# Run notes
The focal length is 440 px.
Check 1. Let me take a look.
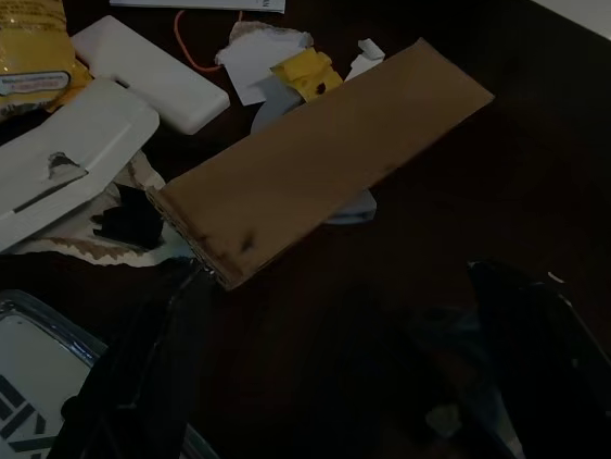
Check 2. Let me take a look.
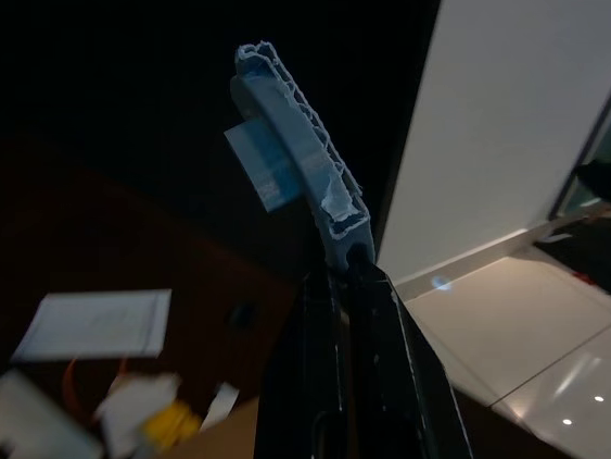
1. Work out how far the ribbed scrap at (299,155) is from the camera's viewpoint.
106 mm
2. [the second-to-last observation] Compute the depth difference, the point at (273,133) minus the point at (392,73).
-27 mm
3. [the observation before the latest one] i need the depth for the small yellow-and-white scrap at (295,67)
193 mm
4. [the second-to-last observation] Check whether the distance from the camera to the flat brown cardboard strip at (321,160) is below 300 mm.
yes
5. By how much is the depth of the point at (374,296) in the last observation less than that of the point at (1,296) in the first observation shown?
57 mm
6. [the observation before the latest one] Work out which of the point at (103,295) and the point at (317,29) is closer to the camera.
the point at (103,295)
